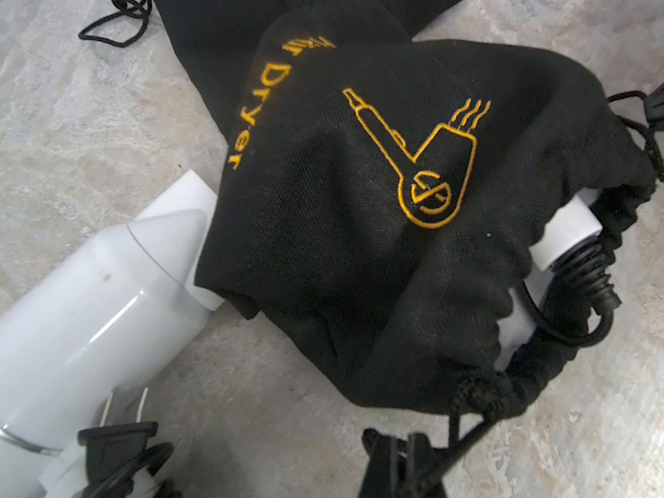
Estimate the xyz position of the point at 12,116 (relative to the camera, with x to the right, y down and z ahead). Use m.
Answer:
(-0.227, -0.092, 0.334)

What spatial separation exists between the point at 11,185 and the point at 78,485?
212 millimetres

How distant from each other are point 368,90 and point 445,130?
36 millimetres

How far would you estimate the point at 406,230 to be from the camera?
0.16 metres

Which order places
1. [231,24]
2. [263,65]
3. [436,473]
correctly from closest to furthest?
[436,473] < [263,65] < [231,24]

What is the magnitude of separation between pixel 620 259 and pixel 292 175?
0.581 ft

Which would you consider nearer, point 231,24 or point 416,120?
point 416,120

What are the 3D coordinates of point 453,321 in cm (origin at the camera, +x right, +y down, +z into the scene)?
(4.1, 2.2, 13.0)

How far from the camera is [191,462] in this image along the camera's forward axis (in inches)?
8.77

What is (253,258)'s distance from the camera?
0.17 metres

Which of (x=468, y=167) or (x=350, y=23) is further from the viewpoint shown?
(x=350, y=23)

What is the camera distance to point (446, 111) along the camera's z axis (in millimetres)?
164

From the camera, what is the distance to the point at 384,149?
0.16m

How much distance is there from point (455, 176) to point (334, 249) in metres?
0.06

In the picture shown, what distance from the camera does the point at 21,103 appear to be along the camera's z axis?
0.34 m

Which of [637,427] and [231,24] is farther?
[231,24]

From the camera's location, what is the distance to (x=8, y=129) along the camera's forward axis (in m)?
0.33

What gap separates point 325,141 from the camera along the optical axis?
0.16 meters

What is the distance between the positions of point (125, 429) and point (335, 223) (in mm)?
115

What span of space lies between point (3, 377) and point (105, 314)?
4.0 centimetres

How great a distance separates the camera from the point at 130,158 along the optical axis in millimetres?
296

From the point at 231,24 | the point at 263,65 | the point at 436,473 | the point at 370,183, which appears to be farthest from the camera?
the point at 231,24

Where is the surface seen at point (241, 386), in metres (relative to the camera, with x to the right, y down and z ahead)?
(-0.044, 0.067, 0.228)
